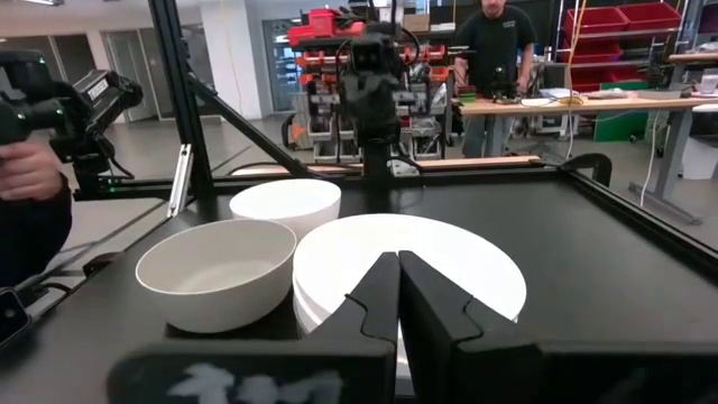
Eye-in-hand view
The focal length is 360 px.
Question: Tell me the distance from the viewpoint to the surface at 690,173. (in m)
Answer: about 2.846 m

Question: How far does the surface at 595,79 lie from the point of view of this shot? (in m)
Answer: about 3.344 m

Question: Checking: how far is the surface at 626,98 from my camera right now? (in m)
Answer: about 2.165 m

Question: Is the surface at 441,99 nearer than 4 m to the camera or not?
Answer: yes

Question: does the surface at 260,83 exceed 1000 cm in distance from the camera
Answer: no

